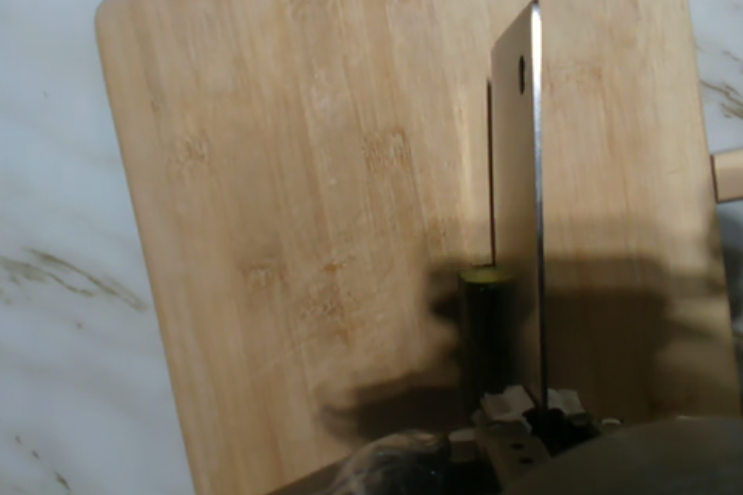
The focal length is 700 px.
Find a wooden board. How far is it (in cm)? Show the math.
Location: (296, 79)
Edge pixels: (148, 264), (705, 144)
Size in the image = √((705 - 148)² + (264 - 144)²) = 570 px
Physical size ≈ 23.2 cm
Distance from the camera = focal length · physical size / size in the image = 700 · 23.2 / 570 = 28.5 cm
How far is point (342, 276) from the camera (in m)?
0.293
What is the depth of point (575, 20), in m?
0.277
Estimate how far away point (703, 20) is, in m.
0.295
